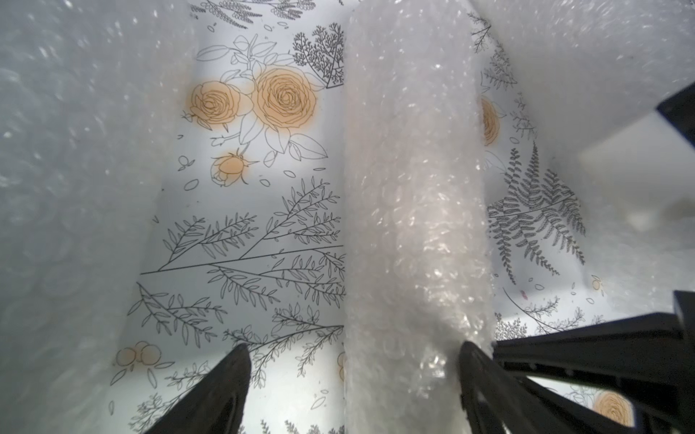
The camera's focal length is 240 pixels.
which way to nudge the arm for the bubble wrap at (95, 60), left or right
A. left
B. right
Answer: A
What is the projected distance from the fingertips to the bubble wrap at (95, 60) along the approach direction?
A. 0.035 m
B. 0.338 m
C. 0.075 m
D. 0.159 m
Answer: A
